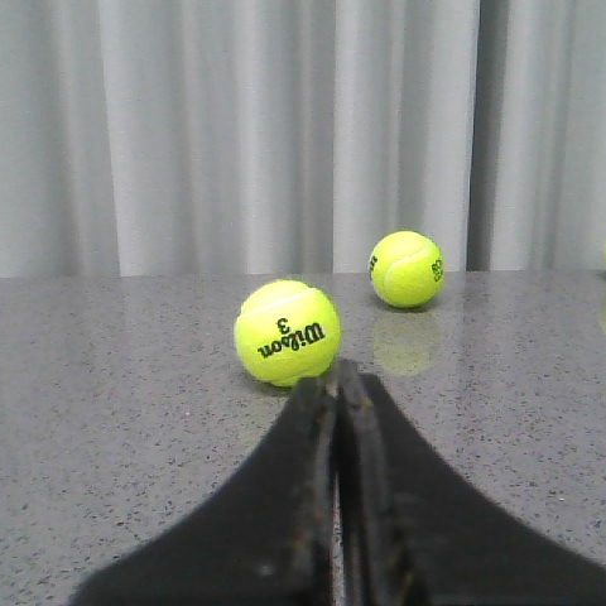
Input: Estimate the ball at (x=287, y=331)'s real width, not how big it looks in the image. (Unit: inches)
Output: 2.6
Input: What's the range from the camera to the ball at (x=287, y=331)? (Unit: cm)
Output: 37.1
